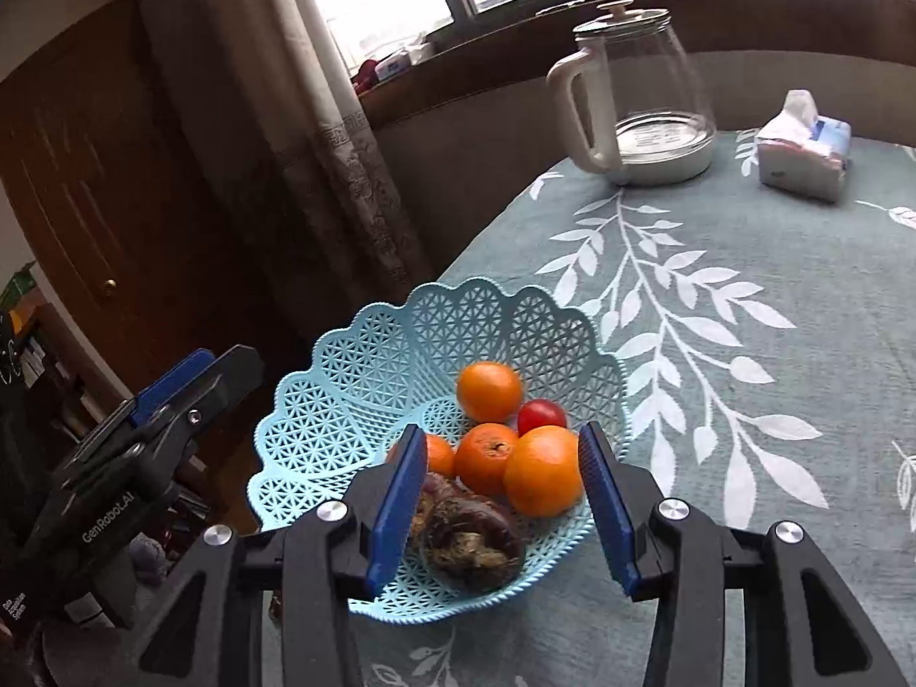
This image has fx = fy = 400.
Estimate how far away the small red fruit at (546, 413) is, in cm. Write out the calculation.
Physical size ~ 2.6 cm
Edges: (516, 419), (564, 411)
Size in pixels = sqrt((564 - 516)**2 + (419 - 411)**2) = 49 px
Depth = focal length * physical size / size in pixels = 400 * 2.6 / 49 = 21.2 cm
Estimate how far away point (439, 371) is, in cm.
28.5
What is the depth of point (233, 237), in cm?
130.6
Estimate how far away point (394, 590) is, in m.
0.156
